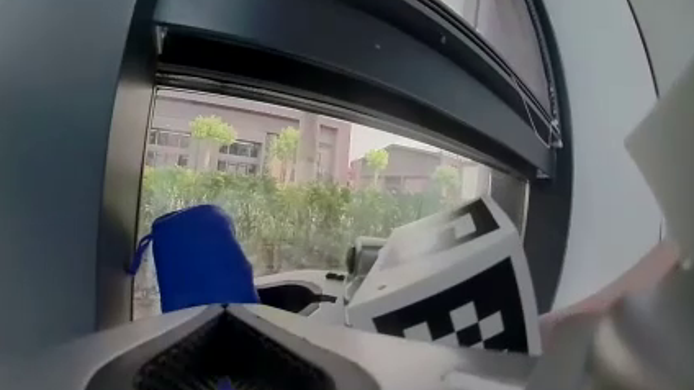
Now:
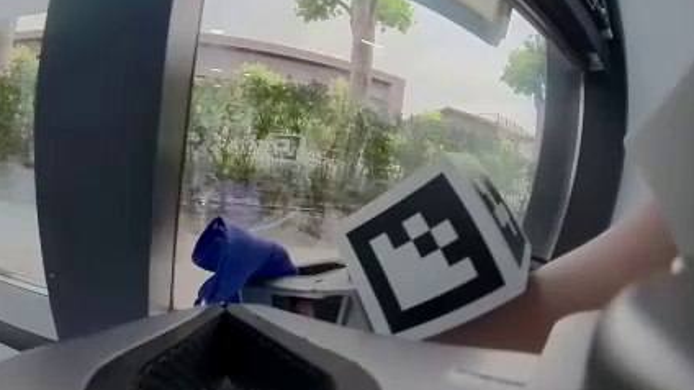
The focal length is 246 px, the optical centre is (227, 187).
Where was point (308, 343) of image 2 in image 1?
on the gripper
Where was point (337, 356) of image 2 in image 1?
on the gripper
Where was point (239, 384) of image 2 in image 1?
on the gripper
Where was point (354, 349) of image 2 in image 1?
on the gripper
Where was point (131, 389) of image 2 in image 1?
on the gripper
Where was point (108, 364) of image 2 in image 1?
on the gripper
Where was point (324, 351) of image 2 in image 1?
on the gripper
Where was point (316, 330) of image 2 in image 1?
on the gripper
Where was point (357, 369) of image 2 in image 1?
on the gripper
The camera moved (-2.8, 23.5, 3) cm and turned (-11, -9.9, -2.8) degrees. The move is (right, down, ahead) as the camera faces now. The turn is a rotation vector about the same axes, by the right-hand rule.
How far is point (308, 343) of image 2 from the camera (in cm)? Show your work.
In image 1: it moves with the camera, so can't triangulate
Depth ≈ 6.9 cm
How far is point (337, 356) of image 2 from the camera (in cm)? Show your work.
In image 1: it moves with the camera, so can't triangulate
Depth ≈ 6.0 cm
